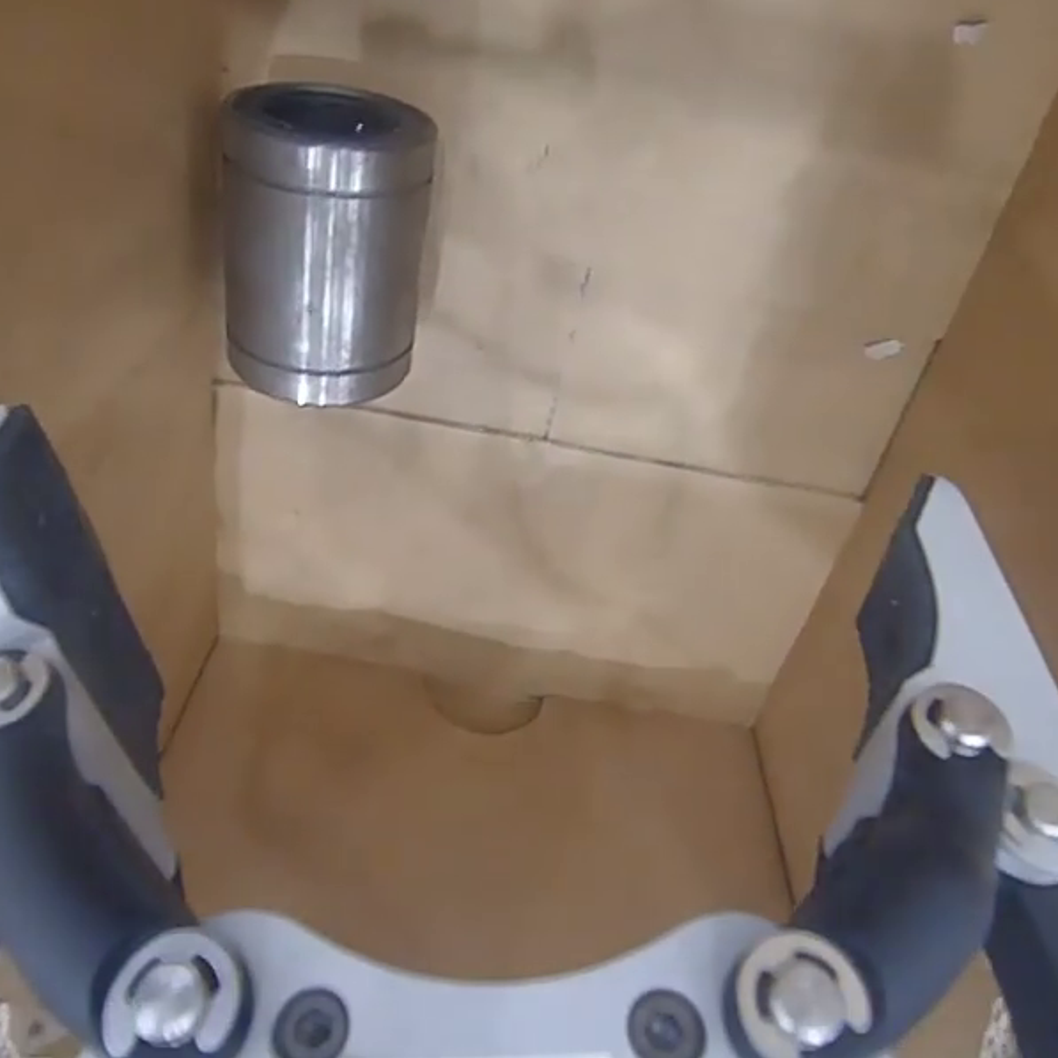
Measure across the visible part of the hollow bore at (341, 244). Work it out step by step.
Actual size ≈ 5.1 cm
Endpoints: (222, 244), (433, 244)
Size in the image = 433 − 222 = 211 px
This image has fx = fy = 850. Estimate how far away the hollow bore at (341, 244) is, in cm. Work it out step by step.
Depth = focal length × actual size / size in the image = 850 × 5.1 / 211 = 20.5 cm
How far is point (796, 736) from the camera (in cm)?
30.8
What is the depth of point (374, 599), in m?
0.33
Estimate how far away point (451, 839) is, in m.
0.28
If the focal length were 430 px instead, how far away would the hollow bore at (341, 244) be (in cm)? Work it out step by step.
Depth = focal length × actual size / size in the image = 430 × 5.1 / 211 = 10.4 cm
